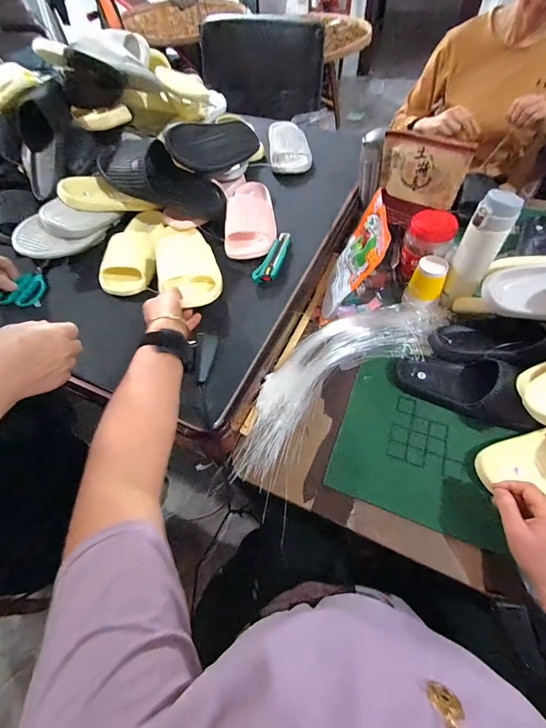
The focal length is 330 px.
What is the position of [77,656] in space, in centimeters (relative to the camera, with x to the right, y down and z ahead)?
(-11.2, 16.7, 18.6)

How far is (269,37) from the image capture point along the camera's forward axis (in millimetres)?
1173

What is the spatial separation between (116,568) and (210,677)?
0.330ft

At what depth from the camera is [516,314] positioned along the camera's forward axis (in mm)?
561

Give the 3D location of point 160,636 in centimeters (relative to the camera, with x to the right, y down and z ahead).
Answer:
(-7.0, 17.0, 20.3)

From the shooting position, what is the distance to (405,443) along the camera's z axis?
0.541 meters

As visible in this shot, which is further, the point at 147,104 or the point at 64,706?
the point at 147,104

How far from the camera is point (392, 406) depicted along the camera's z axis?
57.6 centimetres

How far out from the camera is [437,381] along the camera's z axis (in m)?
0.580

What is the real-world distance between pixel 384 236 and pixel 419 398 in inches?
11.25

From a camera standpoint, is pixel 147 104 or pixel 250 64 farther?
pixel 250 64

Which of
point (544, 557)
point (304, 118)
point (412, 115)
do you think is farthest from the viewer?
point (304, 118)

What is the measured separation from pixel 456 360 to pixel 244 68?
1.414 meters

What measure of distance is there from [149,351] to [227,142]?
2.031 feet

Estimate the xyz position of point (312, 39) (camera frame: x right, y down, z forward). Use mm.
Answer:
(137, -1129, 1132)

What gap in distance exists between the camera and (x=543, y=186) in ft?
3.059

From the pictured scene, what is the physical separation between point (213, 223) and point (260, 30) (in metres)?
1.031

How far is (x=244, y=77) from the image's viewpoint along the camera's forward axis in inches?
51.08

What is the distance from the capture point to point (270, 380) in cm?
59.5

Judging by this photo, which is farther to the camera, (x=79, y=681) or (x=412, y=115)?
(x=412, y=115)

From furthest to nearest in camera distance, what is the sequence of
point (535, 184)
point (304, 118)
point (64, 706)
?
1. point (304, 118)
2. point (535, 184)
3. point (64, 706)

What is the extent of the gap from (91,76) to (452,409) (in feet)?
3.161

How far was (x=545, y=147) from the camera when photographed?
852 millimetres
